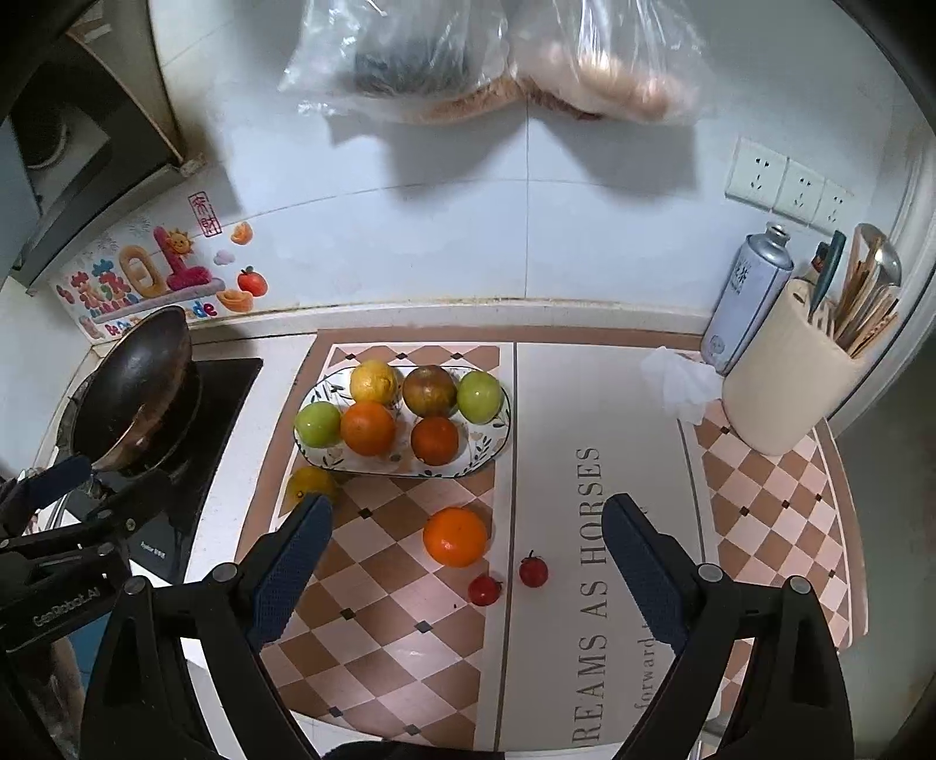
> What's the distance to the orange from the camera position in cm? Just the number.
31.8
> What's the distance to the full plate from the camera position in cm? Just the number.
40.6
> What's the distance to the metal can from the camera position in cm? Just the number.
35.7
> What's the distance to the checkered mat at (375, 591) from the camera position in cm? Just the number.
33.2
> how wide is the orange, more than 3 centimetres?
yes
